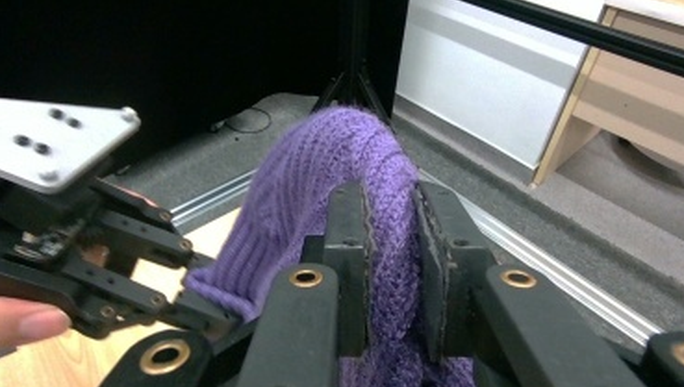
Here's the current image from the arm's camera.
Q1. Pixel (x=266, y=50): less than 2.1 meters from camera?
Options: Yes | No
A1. Yes

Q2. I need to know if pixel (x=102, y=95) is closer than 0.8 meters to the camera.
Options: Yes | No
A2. No

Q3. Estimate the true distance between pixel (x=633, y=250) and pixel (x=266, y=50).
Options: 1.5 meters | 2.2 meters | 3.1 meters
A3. 1.5 meters

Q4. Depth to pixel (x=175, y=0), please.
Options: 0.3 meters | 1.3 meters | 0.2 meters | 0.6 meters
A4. 1.3 meters

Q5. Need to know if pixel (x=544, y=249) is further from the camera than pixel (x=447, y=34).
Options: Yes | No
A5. No

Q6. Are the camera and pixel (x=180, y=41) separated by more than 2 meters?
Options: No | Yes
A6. No

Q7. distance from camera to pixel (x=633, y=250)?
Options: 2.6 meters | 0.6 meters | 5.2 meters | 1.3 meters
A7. 1.3 meters

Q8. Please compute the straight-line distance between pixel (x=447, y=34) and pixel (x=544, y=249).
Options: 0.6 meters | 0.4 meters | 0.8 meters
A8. 0.8 meters

